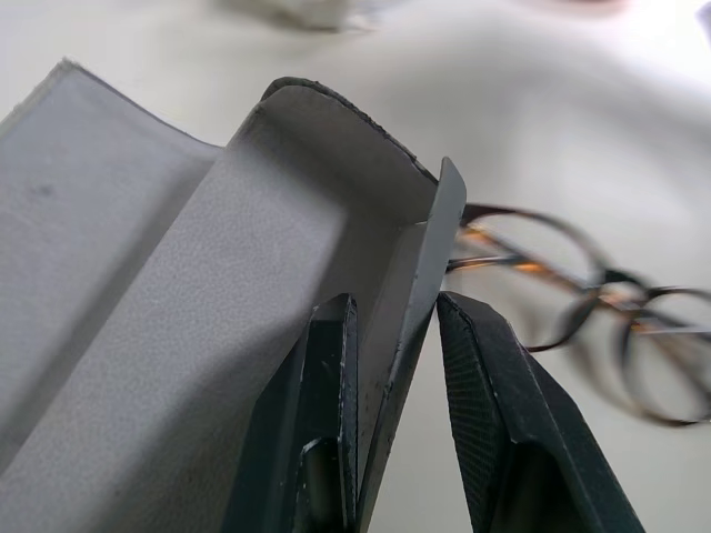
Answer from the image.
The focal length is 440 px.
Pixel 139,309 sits 0.093 m from the camera.
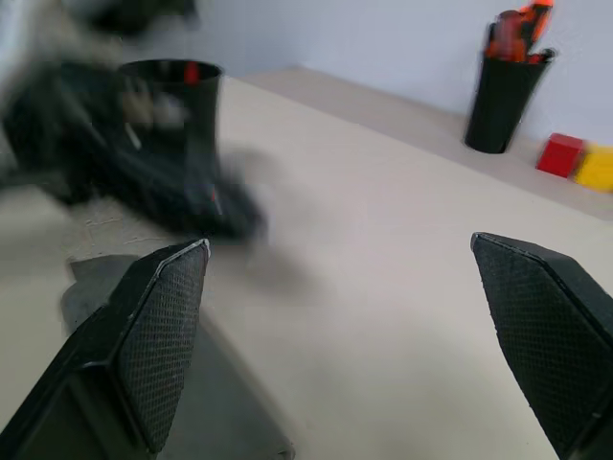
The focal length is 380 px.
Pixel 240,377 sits 0.201 m from the camera.
